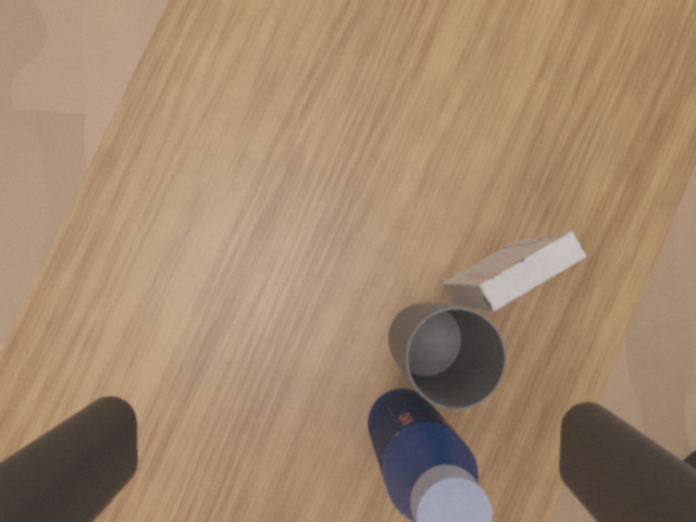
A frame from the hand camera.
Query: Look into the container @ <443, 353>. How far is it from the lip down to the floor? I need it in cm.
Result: 7
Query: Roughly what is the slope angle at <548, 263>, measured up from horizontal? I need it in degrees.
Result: 0
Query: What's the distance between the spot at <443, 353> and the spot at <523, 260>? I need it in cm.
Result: 9
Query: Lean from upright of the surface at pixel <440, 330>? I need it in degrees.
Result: 90
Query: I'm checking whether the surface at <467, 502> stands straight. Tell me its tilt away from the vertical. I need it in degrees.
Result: 90
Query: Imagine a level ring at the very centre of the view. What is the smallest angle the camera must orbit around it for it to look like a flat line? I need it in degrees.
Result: 86
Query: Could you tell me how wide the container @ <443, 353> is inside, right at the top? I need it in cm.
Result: 5
